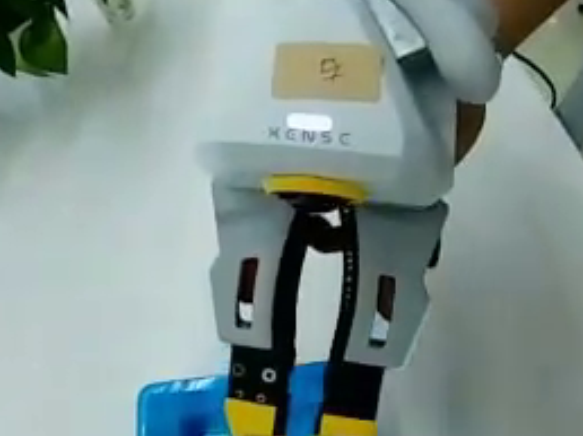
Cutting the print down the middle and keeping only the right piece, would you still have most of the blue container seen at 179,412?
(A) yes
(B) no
B
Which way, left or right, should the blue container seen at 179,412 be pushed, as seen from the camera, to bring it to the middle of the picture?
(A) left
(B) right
B
